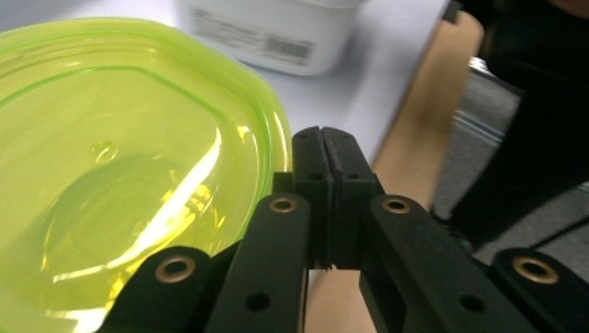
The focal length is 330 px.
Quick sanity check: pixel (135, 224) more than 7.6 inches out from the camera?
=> no
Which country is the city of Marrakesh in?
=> Marrakesh is in Morocco.
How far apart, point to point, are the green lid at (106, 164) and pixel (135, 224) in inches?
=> 1.4 inches
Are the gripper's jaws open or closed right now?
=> Closed, or nearly so
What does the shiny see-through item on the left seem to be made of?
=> It seems to be made of translucent yellow-green plastic.
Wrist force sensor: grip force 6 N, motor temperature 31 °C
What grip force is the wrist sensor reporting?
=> The sensor is reporting a grip force of 6 N.
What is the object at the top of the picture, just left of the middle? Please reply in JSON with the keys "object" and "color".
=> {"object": "plastic container", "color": "white"}
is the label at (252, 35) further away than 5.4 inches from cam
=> yes
